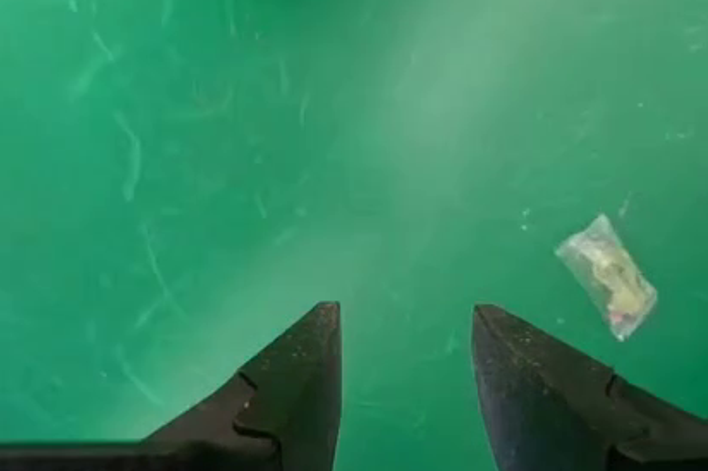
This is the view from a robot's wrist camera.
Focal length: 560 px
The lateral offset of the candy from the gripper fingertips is 5.7 inches to the right.
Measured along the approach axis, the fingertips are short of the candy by 8.8 inches.
